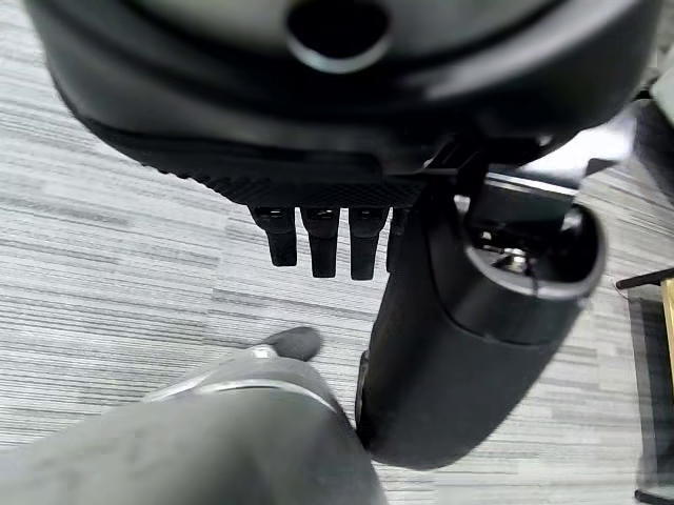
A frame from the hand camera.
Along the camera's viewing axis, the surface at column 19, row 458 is 6.1 centimetres out.
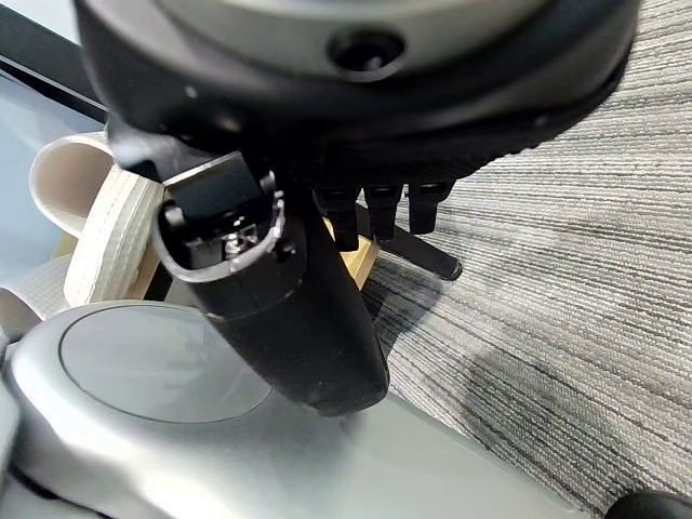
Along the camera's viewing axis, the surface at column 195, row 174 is 5.5 centimetres out.
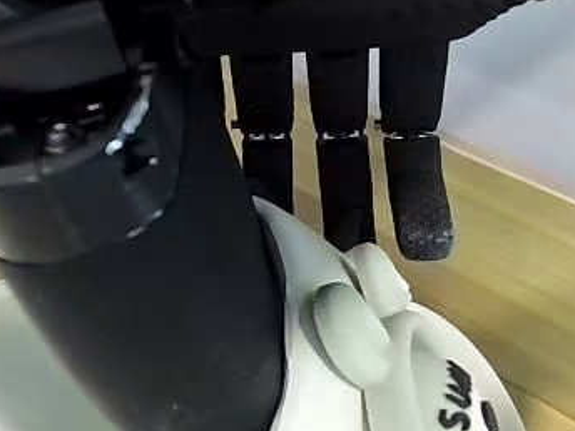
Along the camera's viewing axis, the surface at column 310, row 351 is 8.0 centimetres out.
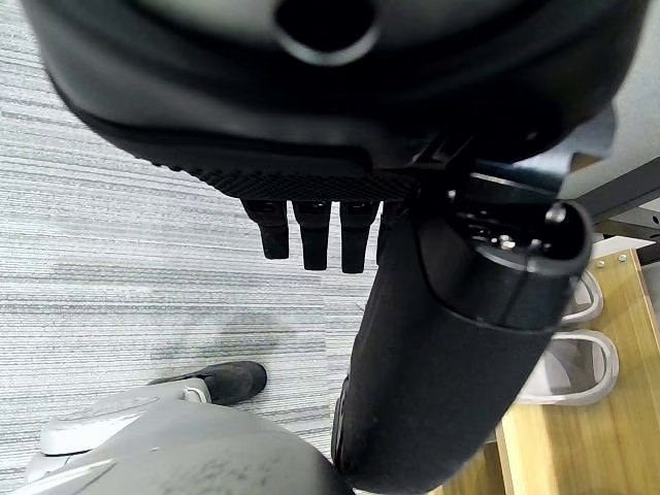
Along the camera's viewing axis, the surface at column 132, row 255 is 50.4 centimetres out.
